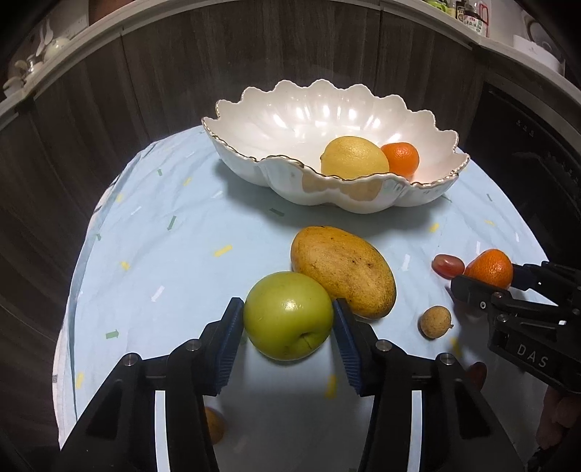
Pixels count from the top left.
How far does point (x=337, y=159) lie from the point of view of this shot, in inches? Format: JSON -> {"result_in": 6.5}
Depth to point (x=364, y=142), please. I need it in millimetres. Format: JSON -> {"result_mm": 164}
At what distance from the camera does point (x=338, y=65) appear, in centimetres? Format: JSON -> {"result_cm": 38.1}
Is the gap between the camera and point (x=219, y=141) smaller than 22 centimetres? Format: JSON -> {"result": true}
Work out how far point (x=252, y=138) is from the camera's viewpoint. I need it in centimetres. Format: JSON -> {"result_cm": 24.8}
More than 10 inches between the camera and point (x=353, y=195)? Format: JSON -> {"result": false}
